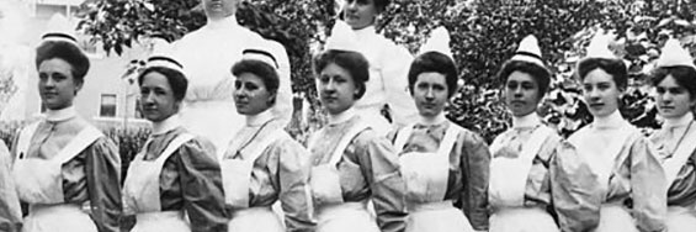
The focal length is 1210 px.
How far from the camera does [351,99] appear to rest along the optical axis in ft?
19.0

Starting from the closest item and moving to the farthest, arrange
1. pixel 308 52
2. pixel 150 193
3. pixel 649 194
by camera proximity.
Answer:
pixel 150 193, pixel 649 194, pixel 308 52

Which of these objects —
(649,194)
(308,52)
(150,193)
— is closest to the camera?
(150,193)

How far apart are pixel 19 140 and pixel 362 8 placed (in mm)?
2284

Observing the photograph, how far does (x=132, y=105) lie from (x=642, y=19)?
15395mm

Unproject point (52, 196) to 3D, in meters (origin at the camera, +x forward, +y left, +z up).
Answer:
(5.23, 1.28, -0.35)

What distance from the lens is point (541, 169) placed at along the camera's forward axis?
6.02 metres

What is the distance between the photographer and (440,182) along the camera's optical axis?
5791mm

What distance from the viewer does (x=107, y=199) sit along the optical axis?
530cm

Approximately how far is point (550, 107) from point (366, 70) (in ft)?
11.6

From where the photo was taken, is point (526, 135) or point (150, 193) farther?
point (526, 135)

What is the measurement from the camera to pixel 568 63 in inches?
397

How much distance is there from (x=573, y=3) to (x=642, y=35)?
11.0 meters

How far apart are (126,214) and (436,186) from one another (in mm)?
1473

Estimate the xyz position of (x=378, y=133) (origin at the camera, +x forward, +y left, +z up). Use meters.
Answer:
(5.97, -0.15, -0.09)

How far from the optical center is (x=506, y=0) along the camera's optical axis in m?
20.0

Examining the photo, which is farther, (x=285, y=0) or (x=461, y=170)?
(x=285, y=0)

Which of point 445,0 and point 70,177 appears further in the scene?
point 445,0

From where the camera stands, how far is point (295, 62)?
616 inches

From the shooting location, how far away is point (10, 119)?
900 inches

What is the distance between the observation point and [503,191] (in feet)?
19.7

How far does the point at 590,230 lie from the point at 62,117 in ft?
8.72

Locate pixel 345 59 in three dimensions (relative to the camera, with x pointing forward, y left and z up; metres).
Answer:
(5.79, 0.01, 0.27)
